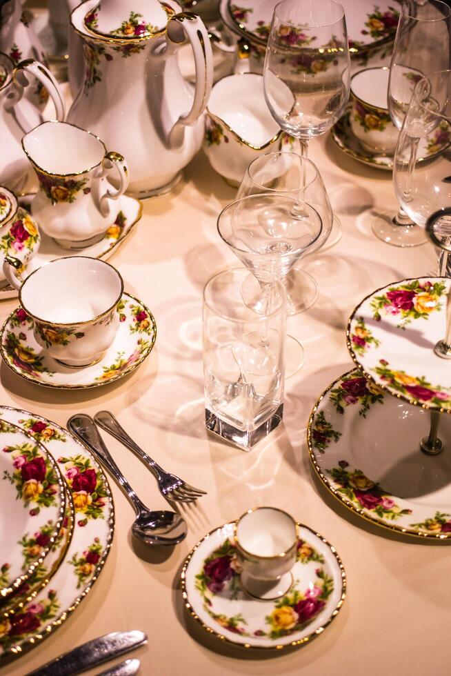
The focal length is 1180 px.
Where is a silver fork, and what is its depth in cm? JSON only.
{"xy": [160, 474], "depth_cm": 97.5}
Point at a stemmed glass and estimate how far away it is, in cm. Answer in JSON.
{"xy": [269, 243], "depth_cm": 108.6}
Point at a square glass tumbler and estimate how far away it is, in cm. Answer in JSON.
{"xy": [242, 361], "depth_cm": 98.7}
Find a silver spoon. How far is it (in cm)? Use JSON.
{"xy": [145, 517], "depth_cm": 94.3}
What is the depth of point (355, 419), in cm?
100.6
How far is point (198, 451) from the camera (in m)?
1.007
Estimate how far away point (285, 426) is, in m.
1.025
